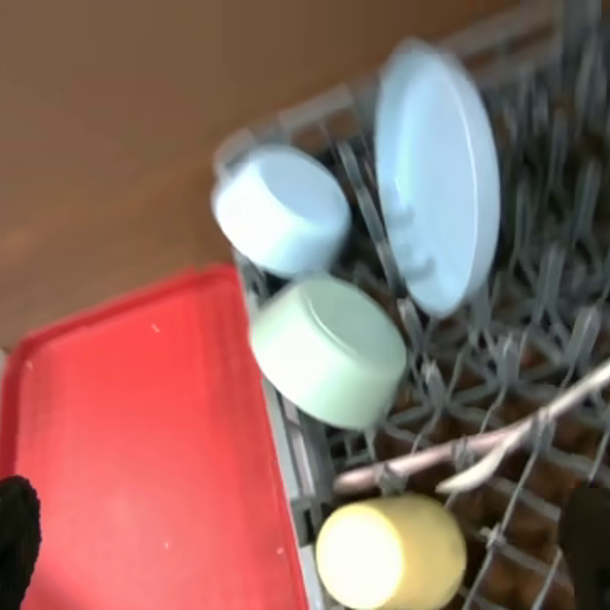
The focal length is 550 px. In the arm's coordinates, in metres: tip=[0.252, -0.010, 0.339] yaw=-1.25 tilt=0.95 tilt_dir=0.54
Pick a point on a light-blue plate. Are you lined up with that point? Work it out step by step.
Light-blue plate: at (441, 170)
Where the gripper would land if lowered vertically: (433, 567)
Error right in the image ~ 0.037 m
Error up in the image ~ 0.275 m
Image right, in the arm's axes = (cos(yaw), sin(yaw)) = (cos(-1.25), sin(-1.25)) = (0.315, -0.949)
Image up, in the arm's axes = (-sin(yaw), cos(yaw)) = (0.949, 0.315)
Move = error right * image right + error up * image up = 0.037 * (0.315, -0.949) + 0.275 * (0.949, 0.315) = (0.273, 0.052) m
Goal = tip + move = (0.252, -0.010) + (0.273, 0.052) = (0.525, 0.042) m
Length of the move = sqrt(0.273**2 + 0.052**2) = 0.278 m
Lined up (within 0.02 m)? 0.278 >= 0.02, so no
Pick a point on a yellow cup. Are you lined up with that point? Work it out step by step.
Yellow cup: at (388, 551)
Where the gripper would land if lowered vertically: (433, 567)
Error right in the image ~ -0.022 m
Error up in the image ~ 0.008 m
Image right, in the arm's axes = (cos(yaw), sin(yaw)) = (cos(-1.25), sin(-1.25)) = (0.315, -0.949)
Image up, in the arm's axes = (-sin(yaw), cos(yaw)) = (0.949, 0.315)
Move = error right * image right + error up * image up = -0.022 * (0.315, -0.949) + 0.008 * (0.949, 0.315) = (0.001, 0.023) m
Goal = tip + move = (0.252, -0.010) + (0.001, 0.023) = (0.253, 0.013) m
Length of the move = sqrt(0.001**2 + 0.023**2) = 0.023 m
Lined up (within 0.02 m)? 0.023 >= 0.02, so no
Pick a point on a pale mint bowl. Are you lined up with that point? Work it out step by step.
Pale mint bowl: at (329, 346)
Where the gripper would land if lowered vertically: (433, 567)
Error right in the image ~ -0.049 m
Error up in the image ~ 0.129 m
Image right, in the arm's axes = (cos(yaw), sin(yaw)) = (cos(-1.25), sin(-1.25)) = (0.315, -0.949)
Image up, in the arm's axes = (-sin(yaw), cos(yaw)) = (0.949, 0.315)
Move = error right * image right + error up * image up = -0.049 * (0.315, -0.949) + 0.129 * (0.949, 0.315) = (0.107, 0.087) m
Goal = tip + move = (0.252, -0.010) + (0.107, 0.087) = (0.359, 0.077) m
Length of the move = sqrt(0.107**2 + 0.087**2) = 0.138 m
Lined up (within 0.02 m)? 0.138 >= 0.02, so no
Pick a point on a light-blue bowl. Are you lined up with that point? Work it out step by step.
Light-blue bowl: at (282, 214)
Where the gripper would land if lowered vertically: (433, 567)
Error right in the image ~ -0.087 m
Error up in the image ~ 0.250 m
Image right, in the arm's axes = (cos(yaw), sin(yaw)) = (cos(-1.25), sin(-1.25)) = (0.315, -0.949)
Image up, in the arm's axes = (-sin(yaw), cos(yaw)) = (0.949, 0.315)
Move = error right * image right + error up * image up = -0.087 * (0.315, -0.949) + 0.250 * (0.949, 0.315) = (0.210, 0.161) m
Goal = tip + move = (0.252, -0.010) + (0.210, 0.161) = (0.462, 0.151) m
Length of the move = sqrt(0.210**2 + 0.161**2) = 0.265 m
Lined up (within 0.02 m)? 0.265 >= 0.02, so no
